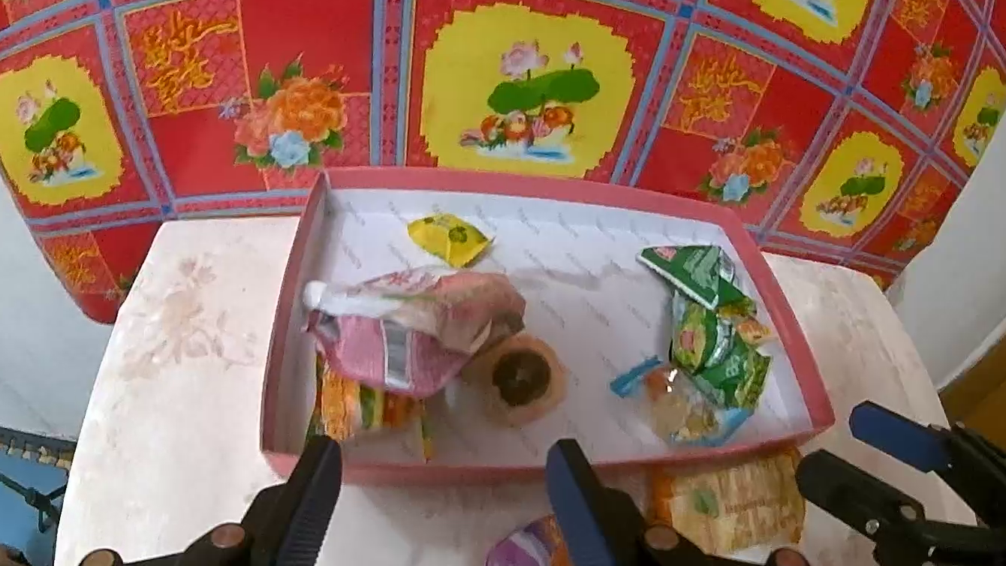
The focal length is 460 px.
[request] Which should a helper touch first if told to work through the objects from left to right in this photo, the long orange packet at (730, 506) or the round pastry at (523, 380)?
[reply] the round pastry
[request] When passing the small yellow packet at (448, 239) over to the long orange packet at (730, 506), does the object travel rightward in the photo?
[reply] yes
